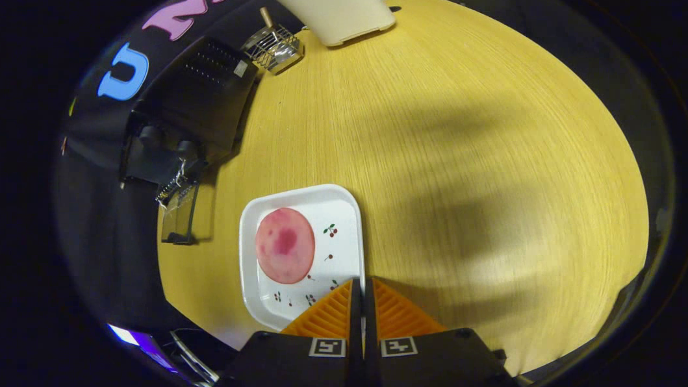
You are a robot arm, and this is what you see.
Of the surface at (x=444, y=77) and the surface at (x=505, y=282), the one nearer the lens is the surface at (x=505, y=282).
The estimated depth of the surface at (x=322, y=320) from the camera is 0.09 metres.
In this image, the depth of the surface at (x=482, y=73) is roughly 0.14 metres.
The surface at (x=445, y=262) sits 0.13 metres from the camera.
The distance from the surface at (x=295, y=195) to the surface at (x=444, y=77) is 0.19 metres.
From the surface at (x=482, y=73) to the surface at (x=505, y=282) it is 0.21 metres.
